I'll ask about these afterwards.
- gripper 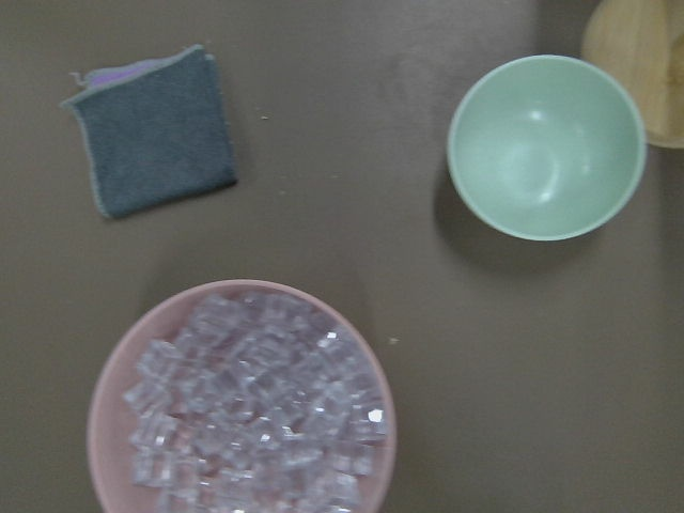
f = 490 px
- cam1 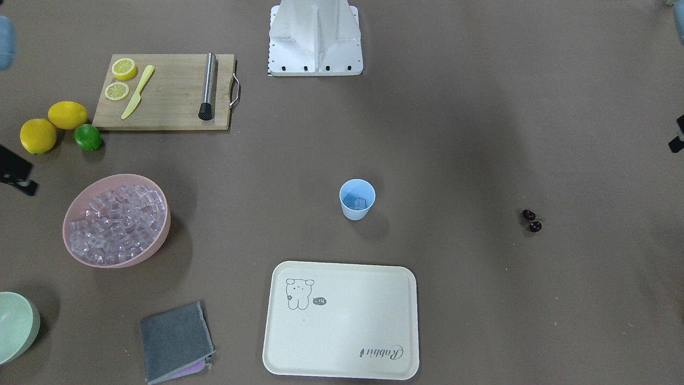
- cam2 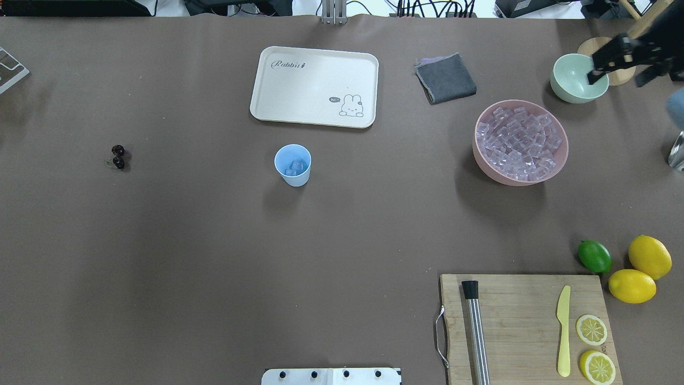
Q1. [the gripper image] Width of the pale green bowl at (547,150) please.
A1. 13.7 cm.

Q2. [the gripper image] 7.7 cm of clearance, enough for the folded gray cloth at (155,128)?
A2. No.

